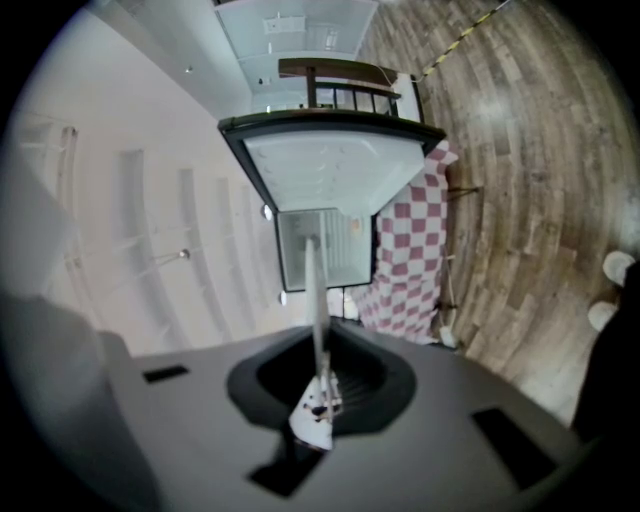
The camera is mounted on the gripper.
Prompt: Determine whether pixel (403, 312) is positioned farther from the camera than pixel (441, 130). Return a boolean.
Response: True

Prompt: Along the viewing direction, how far away is pixel (428, 339)? In centimeters, please.
Response: The camera sees pixel (428, 339) at a depth of 79.2 centimeters.

Prompt: Has pixel (200, 314) got more than 100 centimeters of space between it and the camera? Return a boolean.
Response: True

Prompt: Pixel (232, 218) is how far from the camera? In centimeters, please.
Response: Measured from the camera, pixel (232, 218) is 429.4 centimeters away.

Prompt: distance from camera to pixel (369, 212)? In centimeters, please.
Response: The photo places pixel (369, 212) at a depth of 56.0 centimeters.

